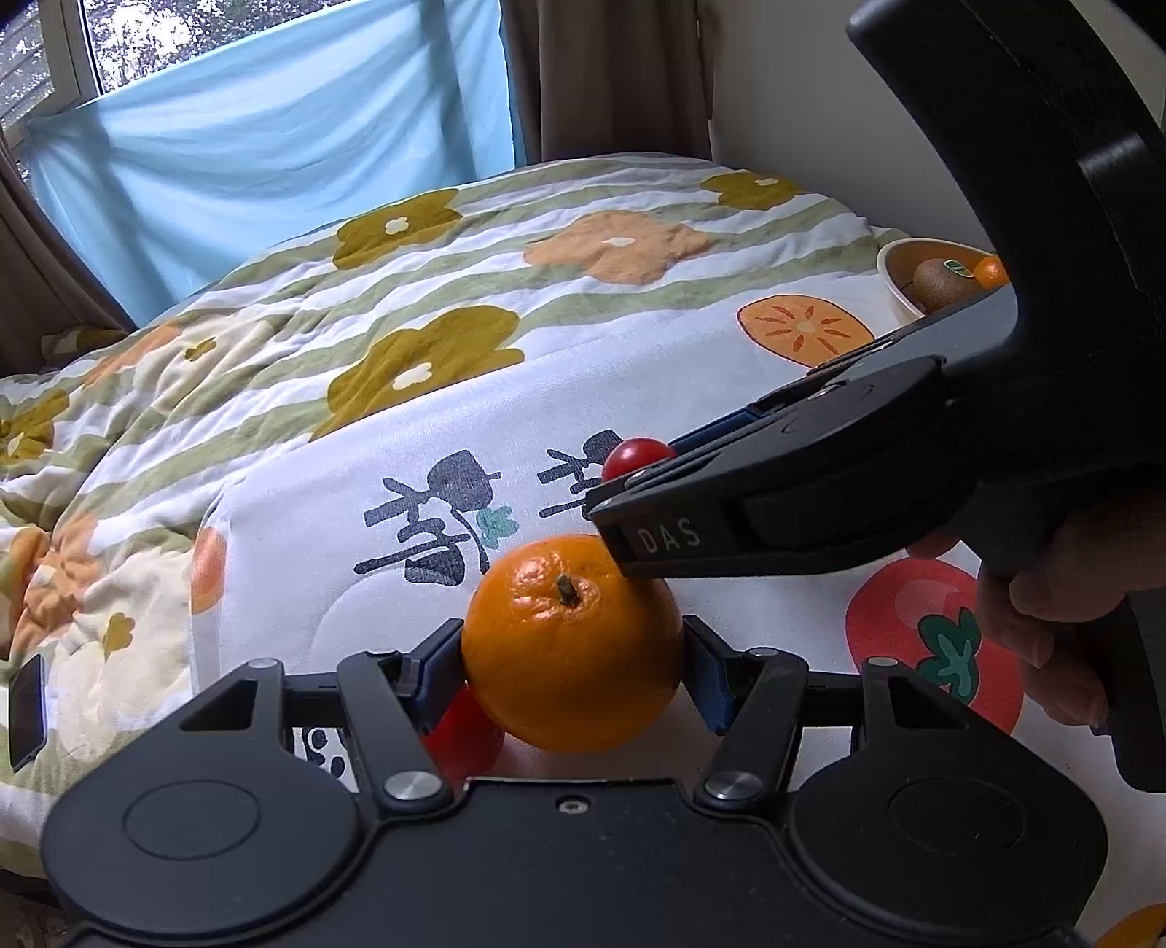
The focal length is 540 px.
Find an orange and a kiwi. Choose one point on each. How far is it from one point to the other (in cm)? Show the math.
Orange: at (573, 650), depth ~ 11.5 cm
Kiwi: at (941, 281), depth ~ 25.7 cm
Gap in the image plane ~ 28.3 cm
Depth gap = 25.7 - 11.5 = 14.2 cm
Distance = sqrt(gap in the image plane**2 + depth gap**2) = sqrt(28.3**2 + 14.2**2) = 31.7 cm
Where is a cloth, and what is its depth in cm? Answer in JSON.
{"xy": [334, 113], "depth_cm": 100.3}
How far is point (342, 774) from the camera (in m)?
0.15
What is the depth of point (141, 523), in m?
0.51
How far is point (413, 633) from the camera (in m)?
0.19
